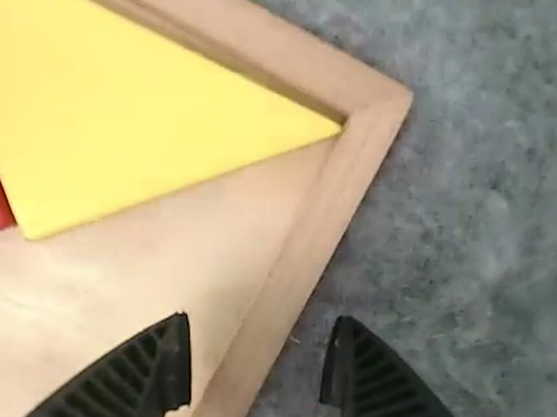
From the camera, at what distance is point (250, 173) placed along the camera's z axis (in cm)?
15.2

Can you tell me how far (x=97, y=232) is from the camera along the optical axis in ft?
0.493

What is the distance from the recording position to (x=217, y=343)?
0.500 ft

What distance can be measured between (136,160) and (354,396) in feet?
0.256

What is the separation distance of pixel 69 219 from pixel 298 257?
58 millimetres

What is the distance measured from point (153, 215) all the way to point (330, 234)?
0.045 metres

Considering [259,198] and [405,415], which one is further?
[259,198]

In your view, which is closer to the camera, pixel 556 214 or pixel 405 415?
pixel 405 415

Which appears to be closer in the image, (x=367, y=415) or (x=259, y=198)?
(x=367, y=415)

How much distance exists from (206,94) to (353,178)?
0.042 metres

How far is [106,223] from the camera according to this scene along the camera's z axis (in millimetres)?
150

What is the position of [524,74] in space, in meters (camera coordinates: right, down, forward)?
(0.060, -0.033, 0.157)

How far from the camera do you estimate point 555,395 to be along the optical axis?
158mm

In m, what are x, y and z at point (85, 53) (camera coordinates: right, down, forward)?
(-0.047, -0.038, 0.145)

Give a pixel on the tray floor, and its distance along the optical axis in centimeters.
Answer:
(67, 309), 15.0 centimeters

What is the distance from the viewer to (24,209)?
0.144m

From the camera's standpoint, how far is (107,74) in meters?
0.146

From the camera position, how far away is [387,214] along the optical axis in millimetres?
154
